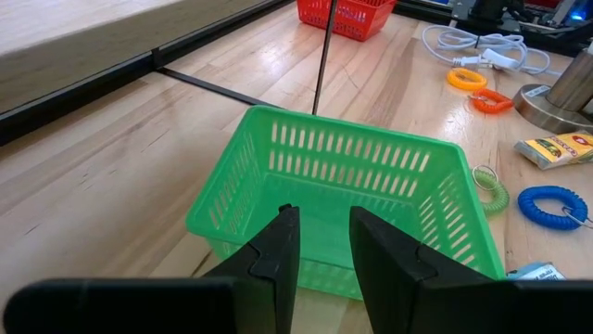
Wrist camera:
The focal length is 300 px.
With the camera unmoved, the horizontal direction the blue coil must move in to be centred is left.
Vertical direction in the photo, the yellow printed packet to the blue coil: down.
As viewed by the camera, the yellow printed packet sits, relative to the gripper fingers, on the right.
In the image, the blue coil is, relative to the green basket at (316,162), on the right.
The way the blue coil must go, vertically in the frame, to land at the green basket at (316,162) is up.
